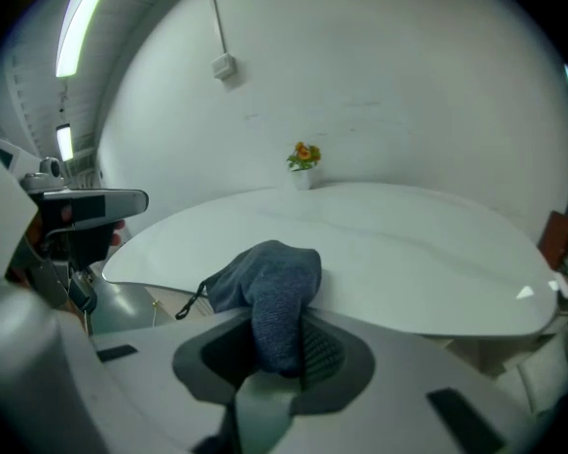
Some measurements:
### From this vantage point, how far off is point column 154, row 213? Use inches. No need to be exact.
Somewhere near 48 inches.

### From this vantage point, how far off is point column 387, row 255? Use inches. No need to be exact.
Somewhere near 6 inches.

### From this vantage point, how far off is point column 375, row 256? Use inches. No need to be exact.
Somewhere near 6 inches.

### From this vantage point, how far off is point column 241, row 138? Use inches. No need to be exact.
Somewhere near 23 inches.

